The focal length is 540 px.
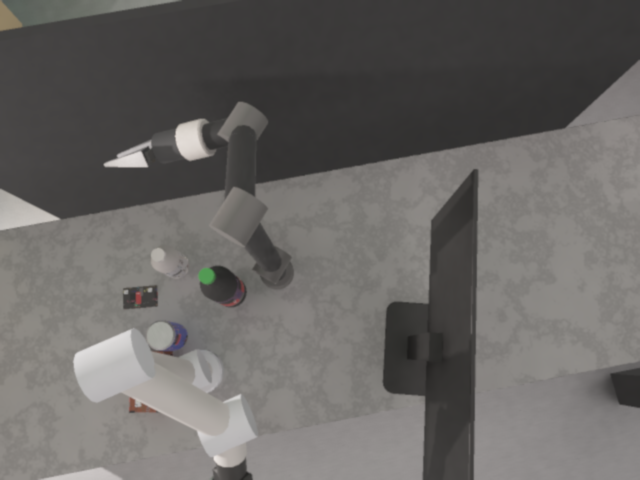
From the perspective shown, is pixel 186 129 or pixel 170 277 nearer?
pixel 186 129

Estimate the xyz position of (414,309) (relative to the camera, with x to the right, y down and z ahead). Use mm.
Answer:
(231, 170, 1321)

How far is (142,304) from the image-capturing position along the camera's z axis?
4.380 ft

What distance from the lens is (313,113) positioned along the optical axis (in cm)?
146.9

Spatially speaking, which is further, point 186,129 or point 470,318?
point 186,129

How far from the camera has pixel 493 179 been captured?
1.398 meters

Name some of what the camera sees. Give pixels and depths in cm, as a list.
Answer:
- can [166, 335]: 120.0 cm
- card [140, 297]: 133.9 cm

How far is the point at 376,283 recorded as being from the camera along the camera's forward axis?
134.4 cm

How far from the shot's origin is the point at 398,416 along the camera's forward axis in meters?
1.915

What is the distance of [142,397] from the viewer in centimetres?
79.9

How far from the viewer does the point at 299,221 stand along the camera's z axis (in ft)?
4.519

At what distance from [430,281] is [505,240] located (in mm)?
287

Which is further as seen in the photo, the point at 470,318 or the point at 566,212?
the point at 566,212

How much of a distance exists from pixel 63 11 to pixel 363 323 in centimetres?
189.0

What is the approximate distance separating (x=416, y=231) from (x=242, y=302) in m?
0.473

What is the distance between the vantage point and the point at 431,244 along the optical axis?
4.030 ft

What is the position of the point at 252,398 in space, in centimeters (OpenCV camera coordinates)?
(-16.1, 37.9, 128.9)

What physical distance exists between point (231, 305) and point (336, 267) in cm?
27.5
